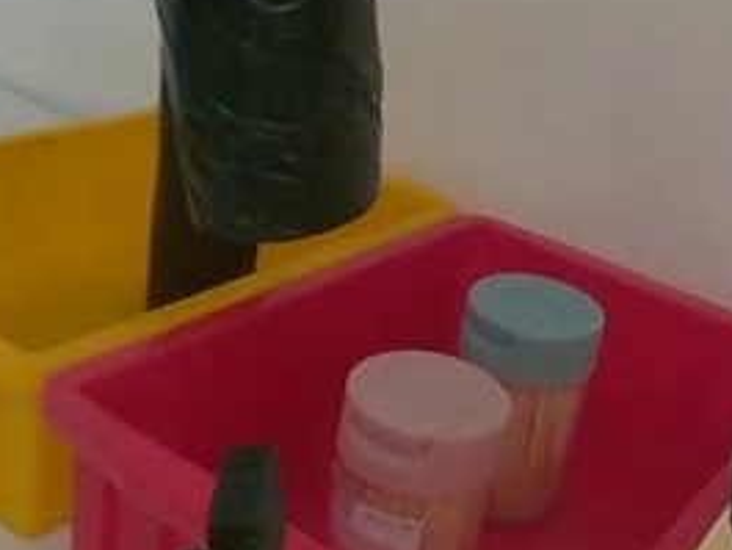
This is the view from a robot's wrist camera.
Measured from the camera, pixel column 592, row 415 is 47.2 centimeters away.
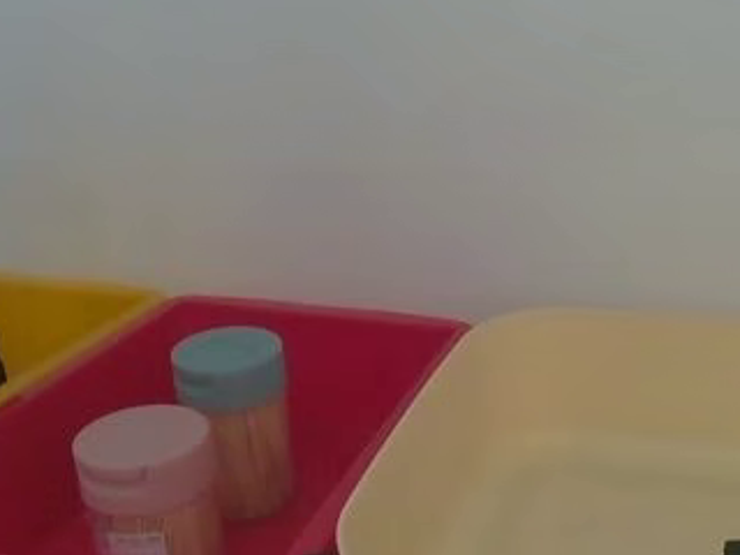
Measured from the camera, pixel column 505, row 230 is 51.4 centimeters away.
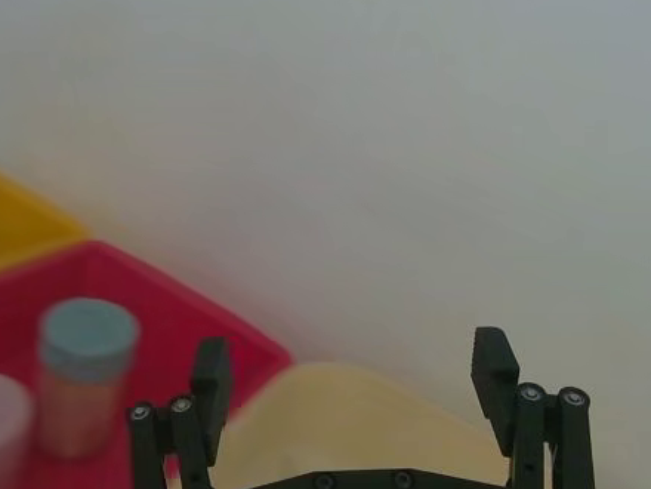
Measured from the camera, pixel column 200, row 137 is 43.6 centimeters away.
